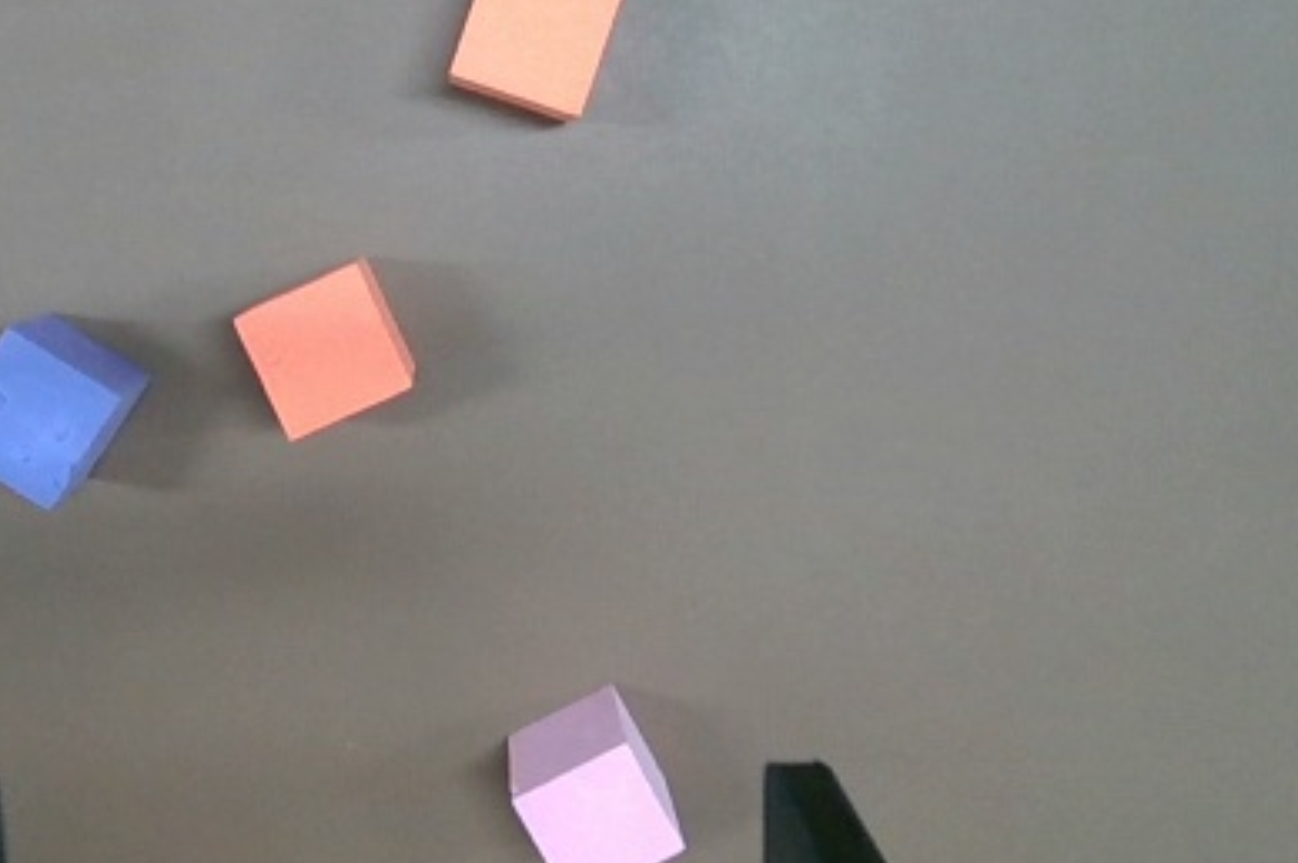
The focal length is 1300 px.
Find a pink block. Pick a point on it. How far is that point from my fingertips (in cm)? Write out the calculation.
Where the fingertips would meet: pixel (386, 784), depth: about 16.4 cm
Pink block: pixel (597, 794), depth: about 58.3 cm
Ahead = object depth - fingertip depth = 58.3 - 16.4 = 41.9 cm
Right of the fingertips: about 6.7 cm
Down from the fingertips: about 15.8 cm
Straight-line distance = sqrt(ahead^2 + right^2 + down^2) = sqrt(41.9^2 + 6.7^2 + 15.8^2) = 45.3 cm
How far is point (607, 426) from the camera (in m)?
0.627
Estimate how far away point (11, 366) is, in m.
0.562
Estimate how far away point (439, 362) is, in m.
0.623
